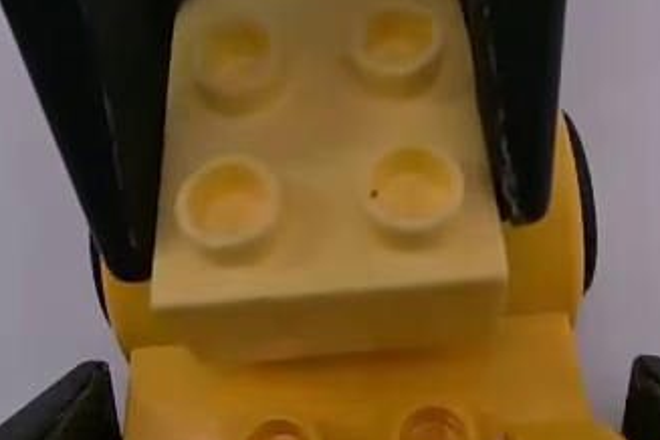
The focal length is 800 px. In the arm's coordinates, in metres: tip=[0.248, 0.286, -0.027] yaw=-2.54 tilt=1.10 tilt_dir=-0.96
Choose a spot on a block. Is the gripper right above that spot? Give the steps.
Block: at (330, 225)
Where the gripper would land: (375, 408)
Gap right in the picture ~ -0.004 m
Gap up in the picture ~ 0.010 m
Picture right, in the arm's axes = (cos(yaw), sin(yaw)) = (cos(-2.54), sin(-2.54)) = (-0.824, -0.566)
Picture up, in the arm's axes = (-sin(yaw), cos(yaw)) = (0.566, -0.824)
Move = gap right * picture right + gap up * picture up = -0.004 * (-0.824, -0.566) + 0.010 * (0.566, -0.824) = (0.009, -0.006) m
Target = tip + move = (0.248, 0.286) + (0.009, -0.006) = (0.257, 0.280) m
Distance to move = sqrt(0.009**2 + (-0.006)**2) = 0.011 m
Lined up (within 0.02 m)? 0.011 < 0.02, so yes
